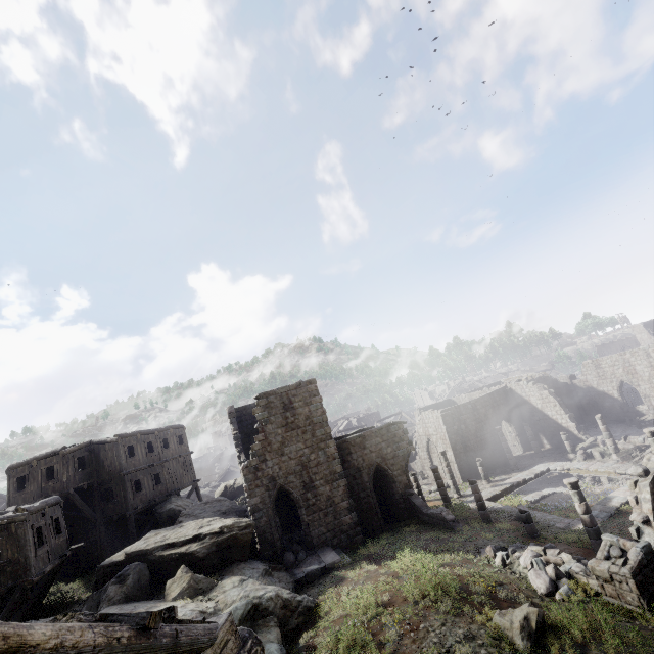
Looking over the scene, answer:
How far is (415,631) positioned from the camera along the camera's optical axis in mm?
10219

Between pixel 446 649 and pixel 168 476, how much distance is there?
27.1m

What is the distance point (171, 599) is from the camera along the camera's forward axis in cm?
1380

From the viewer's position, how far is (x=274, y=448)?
67.0 ft

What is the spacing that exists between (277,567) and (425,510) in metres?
9.97

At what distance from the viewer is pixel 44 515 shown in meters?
16.8

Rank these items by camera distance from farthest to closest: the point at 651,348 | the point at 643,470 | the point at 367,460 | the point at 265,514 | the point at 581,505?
1. the point at 651,348
2. the point at 367,460
3. the point at 265,514
4. the point at 581,505
5. the point at 643,470

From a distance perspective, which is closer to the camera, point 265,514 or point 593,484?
point 265,514

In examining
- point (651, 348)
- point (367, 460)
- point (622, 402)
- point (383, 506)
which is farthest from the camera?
point (622, 402)

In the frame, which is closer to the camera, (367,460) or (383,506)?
(367,460)

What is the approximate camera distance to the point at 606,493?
21.4 meters

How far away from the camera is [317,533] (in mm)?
19516

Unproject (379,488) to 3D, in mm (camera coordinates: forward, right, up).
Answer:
(25516, 4106, -12638)

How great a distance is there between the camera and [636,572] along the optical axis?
1041cm

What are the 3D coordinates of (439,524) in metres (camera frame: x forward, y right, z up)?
(19.92, 6.88, -12.05)

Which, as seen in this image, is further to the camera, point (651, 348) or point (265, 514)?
point (651, 348)

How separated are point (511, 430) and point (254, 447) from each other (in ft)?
95.6

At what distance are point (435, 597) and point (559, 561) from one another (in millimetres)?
5966

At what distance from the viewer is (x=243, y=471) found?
19547 millimetres

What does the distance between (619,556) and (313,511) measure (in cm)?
1427

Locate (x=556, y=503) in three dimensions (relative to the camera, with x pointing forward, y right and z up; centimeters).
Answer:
(2197, 1541, -1184)

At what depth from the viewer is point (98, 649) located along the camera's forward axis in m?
2.52

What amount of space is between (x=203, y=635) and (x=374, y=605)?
11.7m
